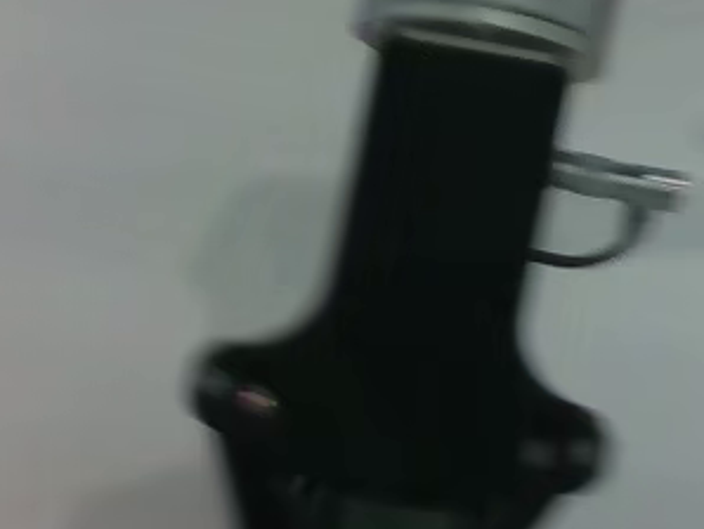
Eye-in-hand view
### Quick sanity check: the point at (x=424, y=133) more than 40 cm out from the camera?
no

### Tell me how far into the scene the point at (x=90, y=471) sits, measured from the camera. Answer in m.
0.411

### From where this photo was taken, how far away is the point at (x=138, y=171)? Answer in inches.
22.2

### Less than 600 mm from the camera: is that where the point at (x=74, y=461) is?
yes

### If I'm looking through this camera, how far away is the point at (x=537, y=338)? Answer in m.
0.473

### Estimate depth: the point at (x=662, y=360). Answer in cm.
46.6

